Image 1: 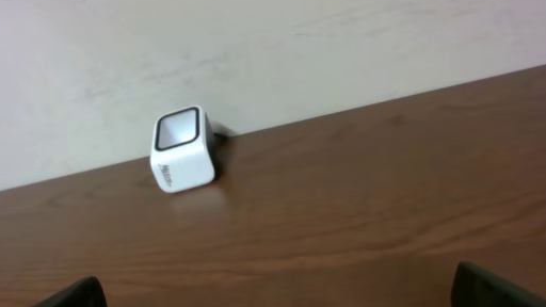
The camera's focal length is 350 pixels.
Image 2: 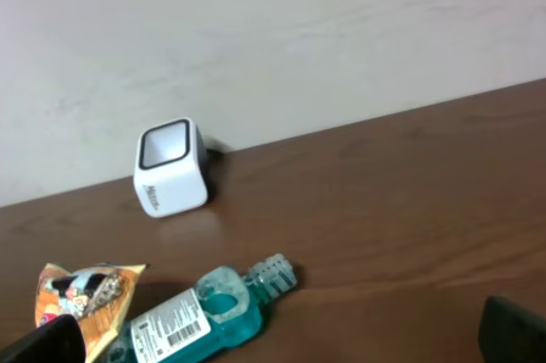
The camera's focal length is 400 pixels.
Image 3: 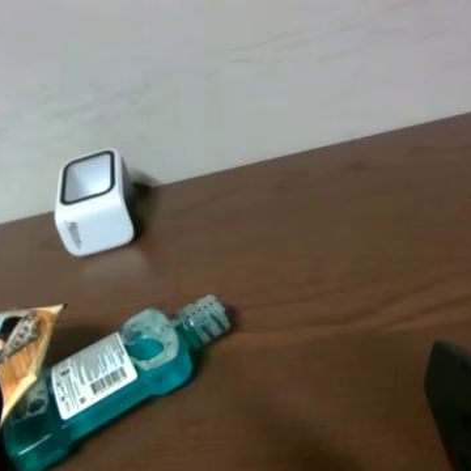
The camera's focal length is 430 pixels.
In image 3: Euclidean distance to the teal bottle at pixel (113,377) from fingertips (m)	0.208
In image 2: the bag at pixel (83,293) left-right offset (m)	0.143 to the left
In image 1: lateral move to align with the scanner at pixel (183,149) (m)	0.120 to the left
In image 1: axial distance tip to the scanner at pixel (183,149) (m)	0.378
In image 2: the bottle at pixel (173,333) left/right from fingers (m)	0.070 to the left
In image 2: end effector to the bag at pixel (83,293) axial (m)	0.170
